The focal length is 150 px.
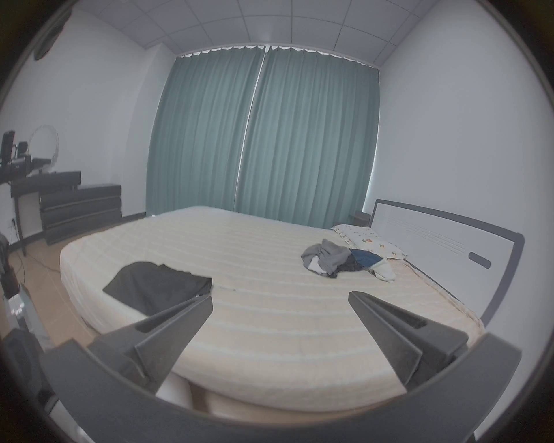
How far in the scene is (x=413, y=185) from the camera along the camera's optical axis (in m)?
0.989

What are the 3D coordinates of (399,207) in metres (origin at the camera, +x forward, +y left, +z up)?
(1.116, -1.100, 0.130)

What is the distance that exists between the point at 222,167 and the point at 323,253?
1.713m

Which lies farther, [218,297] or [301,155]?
[301,155]

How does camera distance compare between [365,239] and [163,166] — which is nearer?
[365,239]

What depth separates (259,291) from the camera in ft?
1.624

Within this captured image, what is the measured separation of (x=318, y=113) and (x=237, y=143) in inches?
43.62

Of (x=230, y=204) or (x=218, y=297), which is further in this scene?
(x=230, y=204)

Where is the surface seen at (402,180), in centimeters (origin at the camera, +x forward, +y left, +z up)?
(113.3, -118.9, 39.0)

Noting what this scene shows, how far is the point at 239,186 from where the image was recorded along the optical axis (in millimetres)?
1886

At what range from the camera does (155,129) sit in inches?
68.42

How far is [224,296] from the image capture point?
17.13 inches

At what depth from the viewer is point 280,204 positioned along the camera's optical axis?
1905mm

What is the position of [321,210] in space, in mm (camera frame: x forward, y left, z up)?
(1899, -573, 142)

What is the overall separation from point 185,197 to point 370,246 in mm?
2289

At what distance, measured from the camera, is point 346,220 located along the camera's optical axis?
193.2 cm

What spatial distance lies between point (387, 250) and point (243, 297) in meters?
1.077

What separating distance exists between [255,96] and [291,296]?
7.280 ft

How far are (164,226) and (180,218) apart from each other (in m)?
0.234

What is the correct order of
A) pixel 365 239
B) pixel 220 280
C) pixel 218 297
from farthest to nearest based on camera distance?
pixel 365 239, pixel 220 280, pixel 218 297

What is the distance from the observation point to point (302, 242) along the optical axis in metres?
1.068

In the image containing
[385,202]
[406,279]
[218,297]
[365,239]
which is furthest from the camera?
[385,202]

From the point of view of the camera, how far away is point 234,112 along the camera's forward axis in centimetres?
166.4
